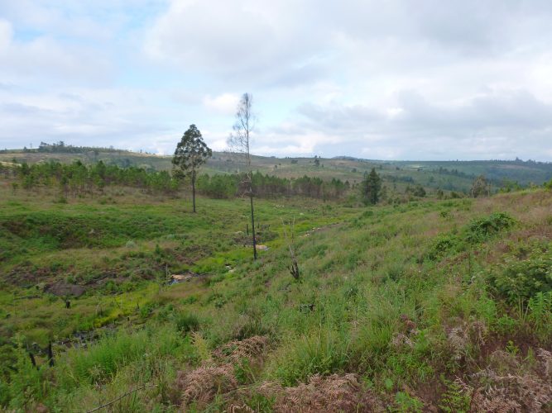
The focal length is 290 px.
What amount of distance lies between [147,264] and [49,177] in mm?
43502

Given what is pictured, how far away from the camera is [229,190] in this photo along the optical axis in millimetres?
72125

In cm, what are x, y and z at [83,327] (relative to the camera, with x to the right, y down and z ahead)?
(-882, 554, 1323)

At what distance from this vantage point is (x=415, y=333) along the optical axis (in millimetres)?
3805

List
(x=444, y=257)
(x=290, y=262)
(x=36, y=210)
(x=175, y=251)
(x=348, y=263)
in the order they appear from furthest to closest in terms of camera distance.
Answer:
(x=36, y=210) → (x=175, y=251) → (x=290, y=262) → (x=348, y=263) → (x=444, y=257)

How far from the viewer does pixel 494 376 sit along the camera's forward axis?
8.90 ft

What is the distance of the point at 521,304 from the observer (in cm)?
403

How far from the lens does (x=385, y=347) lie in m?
3.74

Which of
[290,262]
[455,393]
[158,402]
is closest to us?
[455,393]

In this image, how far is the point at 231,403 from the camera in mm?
3166

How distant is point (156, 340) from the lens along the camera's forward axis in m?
5.73

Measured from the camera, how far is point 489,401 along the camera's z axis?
2439mm

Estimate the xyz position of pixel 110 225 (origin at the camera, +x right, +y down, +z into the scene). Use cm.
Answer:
(-1809, 213, 3161)

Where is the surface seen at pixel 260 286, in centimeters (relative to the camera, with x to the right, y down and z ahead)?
(-72, 368, 1333)

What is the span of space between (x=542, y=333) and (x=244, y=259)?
20.8 meters

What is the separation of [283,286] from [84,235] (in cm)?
2543

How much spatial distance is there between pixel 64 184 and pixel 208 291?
155 feet

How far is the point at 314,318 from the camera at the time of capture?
18.0 ft

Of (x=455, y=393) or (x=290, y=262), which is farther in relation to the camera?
(x=290, y=262)

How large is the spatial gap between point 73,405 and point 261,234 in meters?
30.7

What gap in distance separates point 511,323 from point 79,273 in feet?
76.7

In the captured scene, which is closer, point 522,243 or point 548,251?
point 548,251

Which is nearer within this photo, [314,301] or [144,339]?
[144,339]
